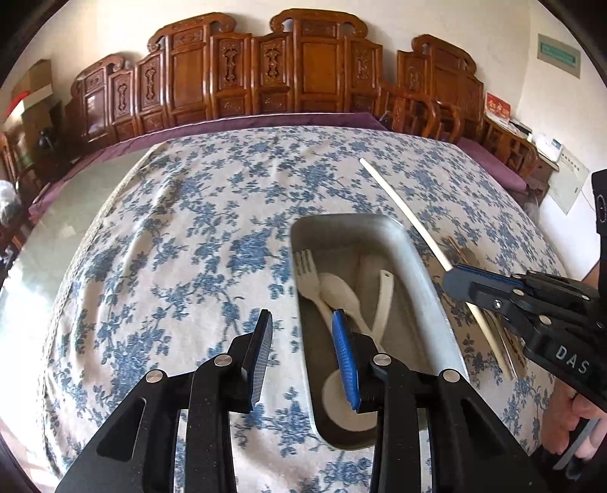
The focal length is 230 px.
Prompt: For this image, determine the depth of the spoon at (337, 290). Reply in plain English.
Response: The spoon at (337, 290) has a depth from the camera of 22.4 cm.

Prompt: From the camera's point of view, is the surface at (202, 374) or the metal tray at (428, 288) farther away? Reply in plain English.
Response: Between the metal tray at (428, 288) and the surface at (202, 374), the object deeper in the scene is the metal tray at (428, 288).

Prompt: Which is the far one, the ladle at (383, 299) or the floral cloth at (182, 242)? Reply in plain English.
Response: Between the ladle at (383, 299) and the floral cloth at (182, 242), the greater distance from the camera belongs to the floral cloth.

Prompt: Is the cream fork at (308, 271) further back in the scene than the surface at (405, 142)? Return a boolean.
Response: false

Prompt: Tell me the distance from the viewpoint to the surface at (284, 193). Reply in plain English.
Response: The estimated depth of the surface at (284, 193) from the camera is 34.3 cm.

